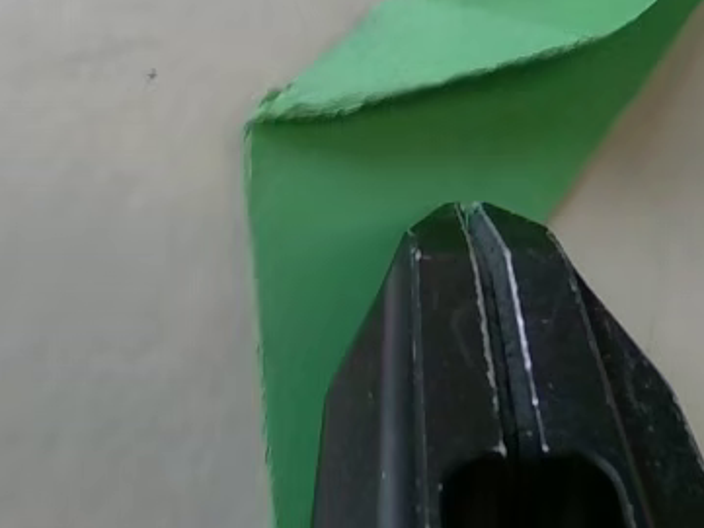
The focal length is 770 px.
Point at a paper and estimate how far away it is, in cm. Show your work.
Position in the image: (457, 96)
Edge pixels: (327, 53), (548, 213)
Apparent size = √((548 - 327)² + (213 - 53)²) = 273 px
Physical size ≈ 3.6 cm
Distance from the camera = focal length × physical size / apparent size = 770 × 3.6 / 273 = 10.2 cm
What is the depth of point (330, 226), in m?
0.092
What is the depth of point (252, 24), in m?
0.107
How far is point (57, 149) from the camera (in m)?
0.096
